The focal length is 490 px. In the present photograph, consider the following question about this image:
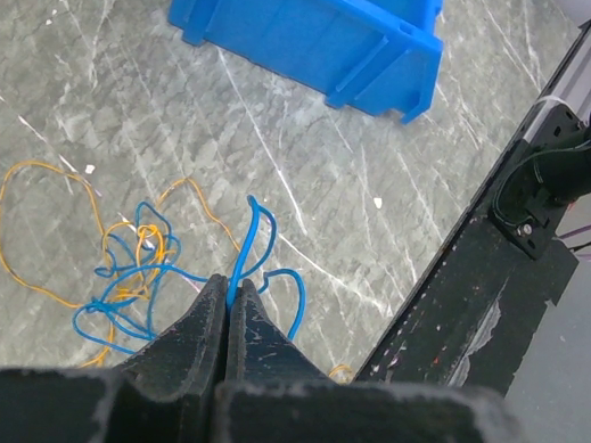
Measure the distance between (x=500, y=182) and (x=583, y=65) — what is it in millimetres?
251

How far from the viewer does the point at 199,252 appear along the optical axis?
363 millimetres

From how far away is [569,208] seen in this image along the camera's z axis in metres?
0.548

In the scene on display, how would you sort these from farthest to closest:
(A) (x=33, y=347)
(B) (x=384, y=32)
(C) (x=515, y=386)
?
(C) (x=515, y=386) → (B) (x=384, y=32) → (A) (x=33, y=347)

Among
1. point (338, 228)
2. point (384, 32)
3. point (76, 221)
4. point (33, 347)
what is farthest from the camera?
point (338, 228)

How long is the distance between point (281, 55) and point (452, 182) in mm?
209

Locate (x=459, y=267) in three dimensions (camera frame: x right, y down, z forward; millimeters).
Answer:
(150, 42, 465)

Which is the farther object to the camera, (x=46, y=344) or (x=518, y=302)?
(x=518, y=302)

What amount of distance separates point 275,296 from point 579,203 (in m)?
0.379

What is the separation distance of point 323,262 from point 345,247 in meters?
0.025

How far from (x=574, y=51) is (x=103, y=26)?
571 mm

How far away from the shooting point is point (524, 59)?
1.960 feet

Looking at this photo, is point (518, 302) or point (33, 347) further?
point (518, 302)

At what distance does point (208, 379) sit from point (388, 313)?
1.178 feet

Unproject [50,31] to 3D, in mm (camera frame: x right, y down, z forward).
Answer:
(-186, -145, 359)

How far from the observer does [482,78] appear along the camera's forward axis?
555 mm

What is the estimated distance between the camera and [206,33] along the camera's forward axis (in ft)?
1.296

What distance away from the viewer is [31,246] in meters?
0.313

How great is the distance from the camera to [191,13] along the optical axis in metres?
0.373

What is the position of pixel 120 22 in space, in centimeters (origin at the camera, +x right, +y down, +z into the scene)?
(-14.1, -16.0, 38.6)

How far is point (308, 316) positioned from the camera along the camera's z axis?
1.270ft

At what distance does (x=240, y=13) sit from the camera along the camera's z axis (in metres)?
0.373
